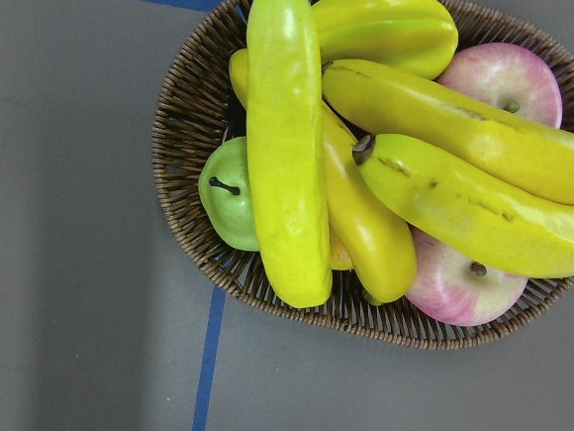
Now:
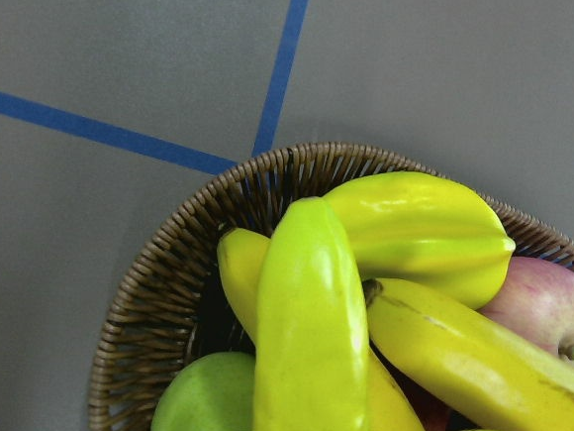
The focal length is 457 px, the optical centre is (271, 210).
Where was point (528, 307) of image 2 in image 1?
[468, 73]
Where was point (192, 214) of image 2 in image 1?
[205, 33]
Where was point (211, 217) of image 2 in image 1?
[221, 37]
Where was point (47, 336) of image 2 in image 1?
[130, 138]
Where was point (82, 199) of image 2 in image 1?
[140, 42]
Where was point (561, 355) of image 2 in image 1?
[502, 112]
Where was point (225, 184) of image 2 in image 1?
[225, 8]
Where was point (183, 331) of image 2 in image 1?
[218, 131]
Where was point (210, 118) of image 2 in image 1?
out of view
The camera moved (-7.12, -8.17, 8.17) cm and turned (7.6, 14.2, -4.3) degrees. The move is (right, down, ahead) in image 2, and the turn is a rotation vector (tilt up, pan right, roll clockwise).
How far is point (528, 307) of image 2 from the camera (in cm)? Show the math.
In image 1: (468, 73)
Lens distortion: small
With the camera's turn undone = (468, 73) rotated by (-7.6, -14.2, 4.3) degrees = (347, 154)
Parallax in x = 347 - 528 = -181 px
Pixels from centre = 347 - 271 = 76 px
Depth = (focal length * move right - pixels from centre * move ahead) / parallax = (457 * (-7.12) - 76 * 8.17) / (-181) = (-3253.84 - 620.92) / (-181) = -3874.76 / (-181) = 21.4 cm
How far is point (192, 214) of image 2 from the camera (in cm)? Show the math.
In image 1: (205, 33)
Lens distortion: small
With the camera's turn undone = (205, 33) rotated by (-7.6, -14.2, 4.3) degrees = (100, 82)
Parallax in y = 82 - 214 = -132 px
Pixels from centre = 82 - 210 = -128 px
Depth = (focal length * move down - pixels from centre * move ahead) / parallax = (457 * (-8.17) - (-128) * 8.17) / (-132) = (-3733.69 - (-1045.76)) / (-132) = -2687.93 / (-132) = 20.4 cm
